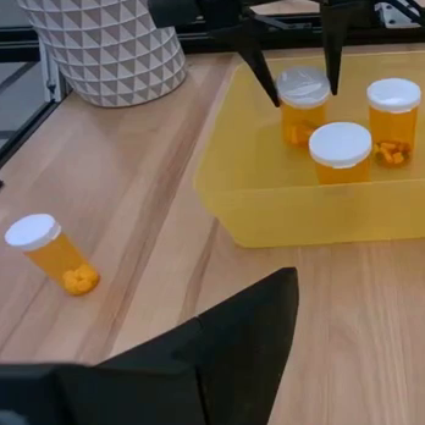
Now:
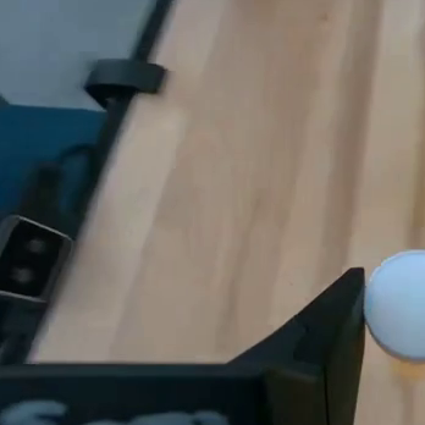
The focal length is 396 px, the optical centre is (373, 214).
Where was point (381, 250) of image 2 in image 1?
[161, 296]
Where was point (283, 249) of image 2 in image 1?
[63, 310]
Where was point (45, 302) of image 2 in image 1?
out of view
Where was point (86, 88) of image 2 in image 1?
out of view
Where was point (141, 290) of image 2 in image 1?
out of view
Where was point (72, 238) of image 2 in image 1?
out of view
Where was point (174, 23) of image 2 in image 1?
[21, 150]
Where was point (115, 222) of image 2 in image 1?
out of view
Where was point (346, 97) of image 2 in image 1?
[159, 181]
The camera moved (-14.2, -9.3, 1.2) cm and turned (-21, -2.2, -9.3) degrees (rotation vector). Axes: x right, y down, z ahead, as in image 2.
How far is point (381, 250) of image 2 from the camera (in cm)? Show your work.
Match in image 1: (161, 296)
Lens distortion: small
Corrected for the turn = (161, 296) rotated by (21, 2.2, 9.3) degrees = (180, 116)
Parallax in x = 180 - 381 = -201 px
Pixels from centre = 180 - 373 = -193 px
Depth = (focal length * move right - pixels from centre * move ahead) / parallax = (396 * (-14.2) - (-193) * 1.2) / (-201) = (-5623.2 - (-231.6)) / (-201) = -5391.6 / (-201) = 26.8 cm
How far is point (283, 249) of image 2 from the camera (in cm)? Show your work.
Match in image 1: (63, 310)
Lens distortion: small
Corrected for the turn = (63, 310) rotated by (21, 2.2, 9.3) degrees = (87, 114)
Parallax in x = 87 - 283 = -196 px
Pixels from centre = 87 - 373 = -286 px
Depth = (focal length * move right - pixels from centre * move ahead) / parallax = (396 * (-14.2) - (-286) * 1.2) / (-196) = (-5623.2 - (-343.2)) / (-196) = -5280 / (-196) = 26.9 cm
